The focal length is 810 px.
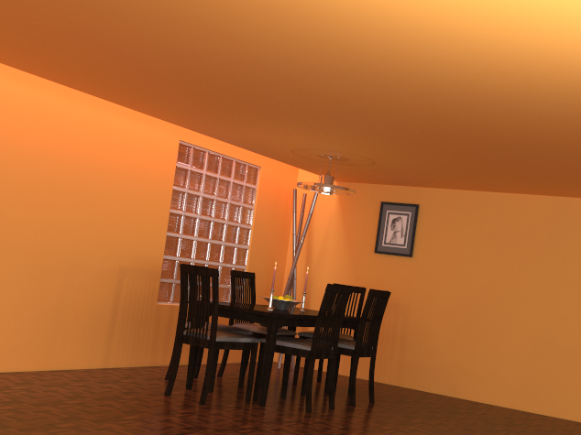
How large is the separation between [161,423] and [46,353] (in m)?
1.56

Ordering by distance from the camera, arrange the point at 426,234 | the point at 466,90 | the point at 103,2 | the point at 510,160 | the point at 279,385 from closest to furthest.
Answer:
the point at 103,2 < the point at 466,90 < the point at 510,160 < the point at 279,385 < the point at 426,234

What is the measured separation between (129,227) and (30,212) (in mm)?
854

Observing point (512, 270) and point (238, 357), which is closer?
point (512, 270)

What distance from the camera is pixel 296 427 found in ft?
14.4

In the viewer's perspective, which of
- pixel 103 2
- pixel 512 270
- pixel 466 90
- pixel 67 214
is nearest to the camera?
pixel 103 2

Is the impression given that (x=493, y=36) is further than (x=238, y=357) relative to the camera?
No

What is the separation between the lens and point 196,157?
6.43 meters

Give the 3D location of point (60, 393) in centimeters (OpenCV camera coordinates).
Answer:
(-127, 98, 457)

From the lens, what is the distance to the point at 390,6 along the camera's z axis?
262cm

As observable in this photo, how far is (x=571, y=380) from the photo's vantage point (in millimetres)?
6038

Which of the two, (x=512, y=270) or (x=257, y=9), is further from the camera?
(x=512, y=270)

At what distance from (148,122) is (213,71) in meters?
2.18

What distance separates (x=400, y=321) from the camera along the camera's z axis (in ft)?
22.5

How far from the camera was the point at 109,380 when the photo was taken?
17.2 feet

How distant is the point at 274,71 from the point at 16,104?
6.68 feet

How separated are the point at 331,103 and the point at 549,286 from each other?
2959mm

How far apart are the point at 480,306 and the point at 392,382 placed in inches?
40.1

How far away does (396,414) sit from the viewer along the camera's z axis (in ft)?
17.3

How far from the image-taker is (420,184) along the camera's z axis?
6.77 metres

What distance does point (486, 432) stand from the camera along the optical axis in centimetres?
497

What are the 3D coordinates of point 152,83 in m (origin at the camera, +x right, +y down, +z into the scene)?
(-0.71, -0.69, 4.35)

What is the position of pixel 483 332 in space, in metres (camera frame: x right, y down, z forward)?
(1.56, 0.94, 6.46)
